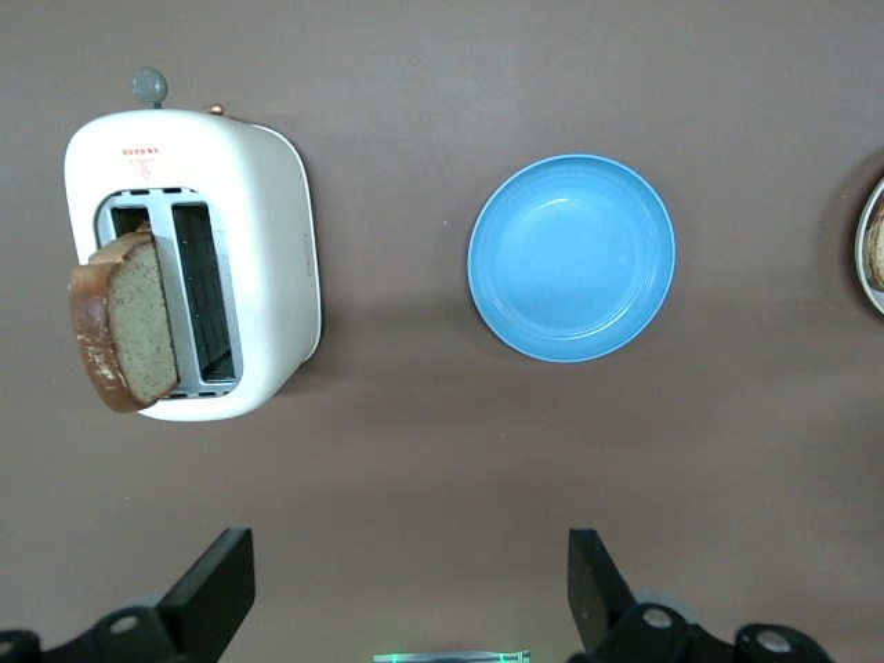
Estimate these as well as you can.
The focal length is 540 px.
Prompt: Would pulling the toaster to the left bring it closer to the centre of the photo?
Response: no

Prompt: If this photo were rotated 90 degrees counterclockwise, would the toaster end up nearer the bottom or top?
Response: bottom

